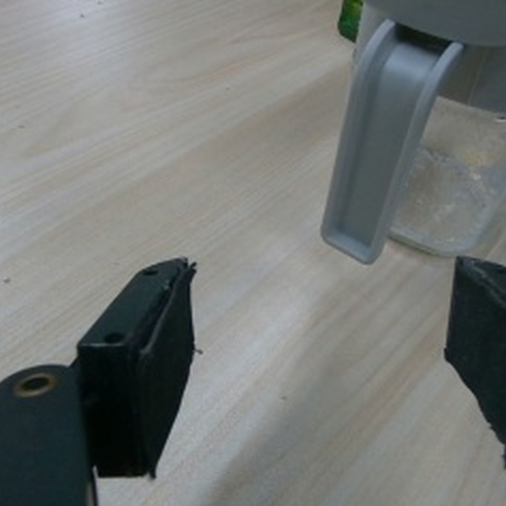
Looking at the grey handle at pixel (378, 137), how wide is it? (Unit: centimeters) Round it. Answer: 2 centimeters
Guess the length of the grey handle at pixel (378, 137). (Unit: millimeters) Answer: 68 millimeters
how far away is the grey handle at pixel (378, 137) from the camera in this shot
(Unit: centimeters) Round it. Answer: 13 centimeters
